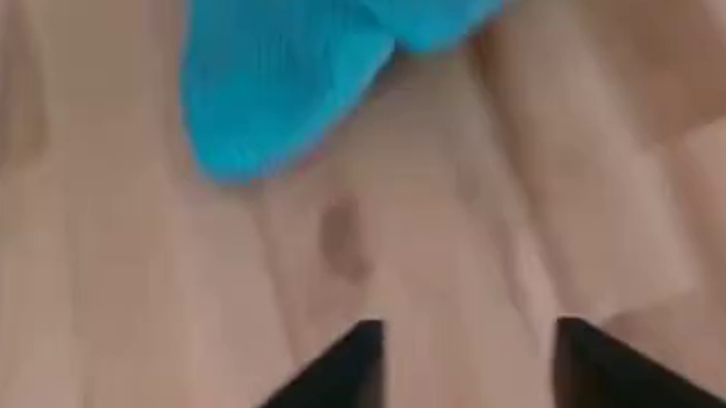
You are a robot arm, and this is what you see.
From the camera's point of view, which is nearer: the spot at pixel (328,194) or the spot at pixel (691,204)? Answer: the spot at pixel (691,204)
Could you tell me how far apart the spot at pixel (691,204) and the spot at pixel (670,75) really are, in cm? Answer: about 4.8 centimetres
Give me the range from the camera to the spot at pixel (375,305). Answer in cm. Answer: about 25.6 centimetres
